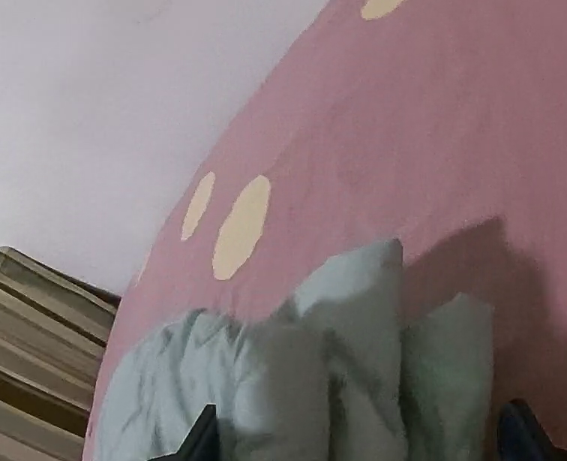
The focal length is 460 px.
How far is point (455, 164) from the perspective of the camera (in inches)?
5.97

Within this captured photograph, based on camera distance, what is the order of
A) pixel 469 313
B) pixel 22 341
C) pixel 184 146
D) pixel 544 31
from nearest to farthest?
pixel 469 313
pixel 544 31
pixel 184 146
pixel 22 341

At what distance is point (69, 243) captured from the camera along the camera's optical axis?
3.106 feet

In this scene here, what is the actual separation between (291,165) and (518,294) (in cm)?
21.7

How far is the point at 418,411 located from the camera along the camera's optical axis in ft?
0.35

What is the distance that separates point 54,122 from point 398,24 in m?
0.60

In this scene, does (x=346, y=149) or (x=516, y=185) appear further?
(x=346, y=149)

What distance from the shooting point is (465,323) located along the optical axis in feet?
0.36

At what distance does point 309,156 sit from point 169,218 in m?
0.56

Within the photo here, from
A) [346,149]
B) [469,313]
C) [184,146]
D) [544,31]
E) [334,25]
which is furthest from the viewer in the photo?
[184,146]

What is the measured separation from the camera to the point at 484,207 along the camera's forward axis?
0.13 m

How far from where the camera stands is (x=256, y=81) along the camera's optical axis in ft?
1.83

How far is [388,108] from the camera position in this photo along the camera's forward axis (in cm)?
21.9

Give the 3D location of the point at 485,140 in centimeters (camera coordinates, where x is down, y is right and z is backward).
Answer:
(-3.2, 6.7, -14.3)

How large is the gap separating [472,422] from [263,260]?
19.0 cm

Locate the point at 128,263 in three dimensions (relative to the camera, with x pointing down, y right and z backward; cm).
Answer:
(6.2, -33.8, -95.9)

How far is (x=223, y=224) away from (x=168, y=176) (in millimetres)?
352

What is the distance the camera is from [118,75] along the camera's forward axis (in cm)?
58.3

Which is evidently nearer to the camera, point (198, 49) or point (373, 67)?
point (373, 67)

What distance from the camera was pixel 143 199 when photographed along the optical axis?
2.566 ft

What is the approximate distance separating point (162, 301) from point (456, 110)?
1.450 feet

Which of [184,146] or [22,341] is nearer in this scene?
[184,146]

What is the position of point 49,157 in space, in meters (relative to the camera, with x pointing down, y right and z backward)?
(-0.138, -0.417, -0.736)
